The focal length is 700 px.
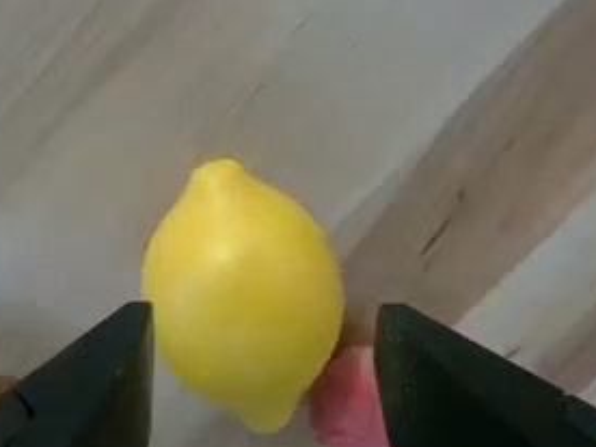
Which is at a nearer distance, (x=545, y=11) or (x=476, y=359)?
(x=476, y=359)

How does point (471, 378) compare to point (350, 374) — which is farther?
point (350, 374)

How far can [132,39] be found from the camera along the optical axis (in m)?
0.153

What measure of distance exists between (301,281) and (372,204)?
4.2 centimetres

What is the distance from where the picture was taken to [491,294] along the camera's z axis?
0.625 ft

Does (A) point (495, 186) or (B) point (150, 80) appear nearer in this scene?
(B) point (150, 80)

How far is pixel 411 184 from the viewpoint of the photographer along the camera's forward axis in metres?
0.177

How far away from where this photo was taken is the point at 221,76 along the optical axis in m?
0.159

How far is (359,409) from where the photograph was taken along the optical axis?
0.168 m

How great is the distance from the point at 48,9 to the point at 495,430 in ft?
0.407

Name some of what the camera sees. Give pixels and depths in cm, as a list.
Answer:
- yellow lemon (242, 292): 13.7 cm

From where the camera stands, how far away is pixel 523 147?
18.0cm

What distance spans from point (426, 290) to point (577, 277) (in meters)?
0.042

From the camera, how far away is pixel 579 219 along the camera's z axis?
0.190 m

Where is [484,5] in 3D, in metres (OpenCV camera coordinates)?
(0.043, -0.051, 0.168)

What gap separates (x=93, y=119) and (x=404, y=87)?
0.073 metres

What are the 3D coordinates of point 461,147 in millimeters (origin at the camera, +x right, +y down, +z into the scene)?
(39, -19, 177)

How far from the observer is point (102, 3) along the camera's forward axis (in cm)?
14.9
